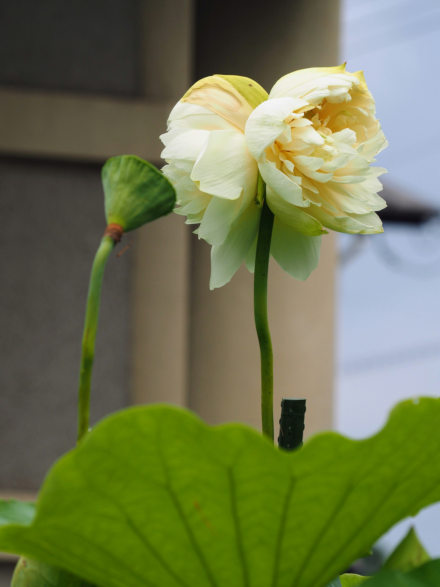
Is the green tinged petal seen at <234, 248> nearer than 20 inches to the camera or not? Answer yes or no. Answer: no
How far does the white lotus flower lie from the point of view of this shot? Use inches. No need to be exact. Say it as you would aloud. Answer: twenty-six inches
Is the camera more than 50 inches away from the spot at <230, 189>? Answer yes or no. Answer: no
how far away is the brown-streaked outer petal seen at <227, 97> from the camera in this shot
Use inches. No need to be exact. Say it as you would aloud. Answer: twenty-six inches
